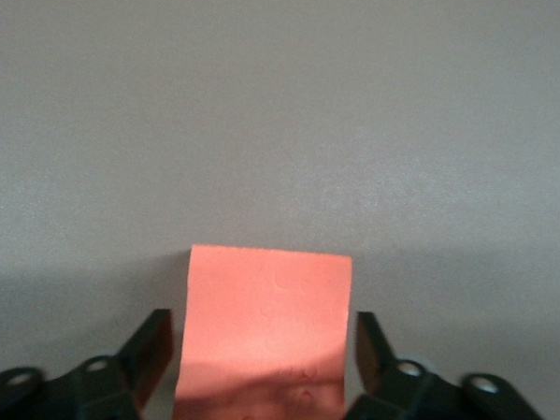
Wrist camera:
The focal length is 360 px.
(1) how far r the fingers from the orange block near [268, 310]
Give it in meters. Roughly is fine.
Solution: 0.05 m
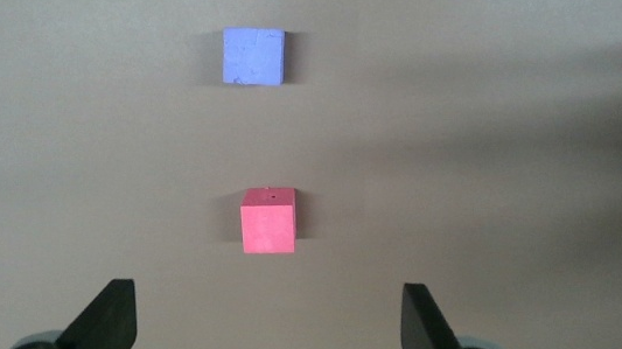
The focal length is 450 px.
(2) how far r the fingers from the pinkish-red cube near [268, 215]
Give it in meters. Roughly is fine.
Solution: 0.36 m
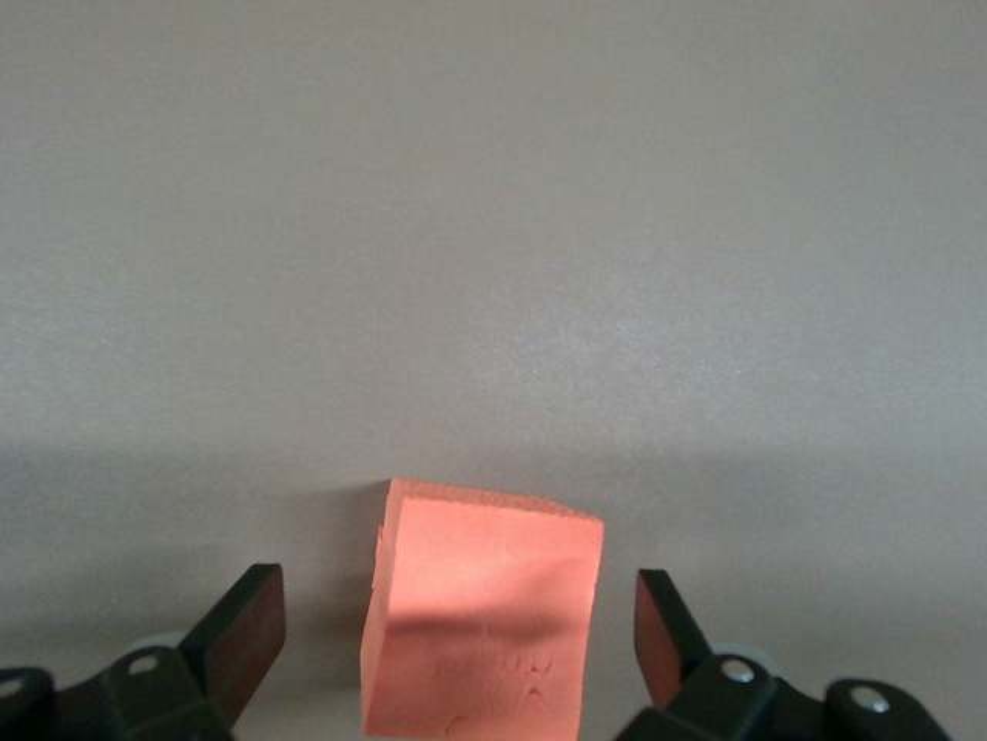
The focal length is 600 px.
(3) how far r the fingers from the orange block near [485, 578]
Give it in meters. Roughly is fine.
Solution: 0.01 m
